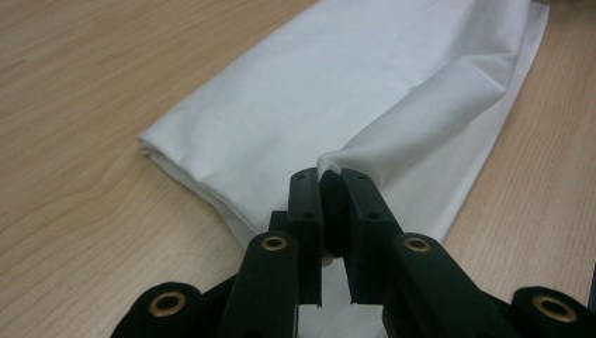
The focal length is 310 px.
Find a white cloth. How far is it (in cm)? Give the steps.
Pixel: (380, 93)
Opposite edges: (152, 126), (504, 116)
Apparent span = sqrt((504 - 152)^2 + (126 - 116)^2) = 352 px
Real span ≈ 23.6 cm
Distance from the camera = focal length * real span / apparent span = 310 * 23.6 / 352 = 20.8 cm
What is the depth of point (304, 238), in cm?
7.6
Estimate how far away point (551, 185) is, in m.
0.179
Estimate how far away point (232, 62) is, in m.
0.232
